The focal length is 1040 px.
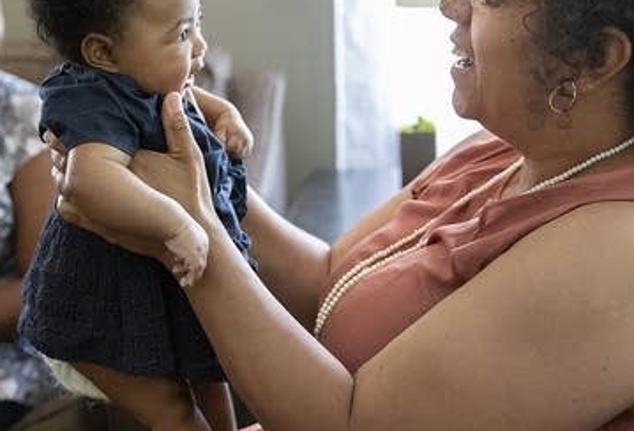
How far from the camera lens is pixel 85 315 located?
3.75 feet

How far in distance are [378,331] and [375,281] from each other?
7 cm

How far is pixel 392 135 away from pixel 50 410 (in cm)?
120

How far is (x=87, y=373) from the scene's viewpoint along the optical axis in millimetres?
1196

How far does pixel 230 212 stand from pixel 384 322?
0.22 m

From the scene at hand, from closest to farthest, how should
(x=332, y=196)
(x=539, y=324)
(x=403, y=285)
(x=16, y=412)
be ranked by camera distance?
1. (x=539, y=324)
2. (x=403, y=285)
3. (x=16, y=412)
4. (x=332, y=196)

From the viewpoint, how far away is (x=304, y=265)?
1447mm

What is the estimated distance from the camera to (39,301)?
1169 millimetres

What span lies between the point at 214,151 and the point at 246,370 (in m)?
0.28

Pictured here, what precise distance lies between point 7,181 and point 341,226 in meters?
0.68

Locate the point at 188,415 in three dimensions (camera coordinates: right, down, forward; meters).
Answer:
(-0.15, 0.23, 1.20)

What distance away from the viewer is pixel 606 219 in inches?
39.2

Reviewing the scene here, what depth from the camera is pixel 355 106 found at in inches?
105

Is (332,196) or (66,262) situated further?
(332,196)

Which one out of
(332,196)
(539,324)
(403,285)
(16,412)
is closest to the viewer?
(539,324)

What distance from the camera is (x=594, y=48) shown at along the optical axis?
1.04 metres

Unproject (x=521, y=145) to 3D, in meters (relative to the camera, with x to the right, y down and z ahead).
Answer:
(0.22, -0.08, 1.15)

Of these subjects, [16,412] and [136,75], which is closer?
[136,75]

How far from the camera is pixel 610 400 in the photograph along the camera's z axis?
959mm

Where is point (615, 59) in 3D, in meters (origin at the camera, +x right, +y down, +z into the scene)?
(0.30, -0.16, 1.04)

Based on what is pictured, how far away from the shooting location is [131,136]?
110cm

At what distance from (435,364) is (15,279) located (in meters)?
1.14

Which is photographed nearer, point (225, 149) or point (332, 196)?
point (225, 149)
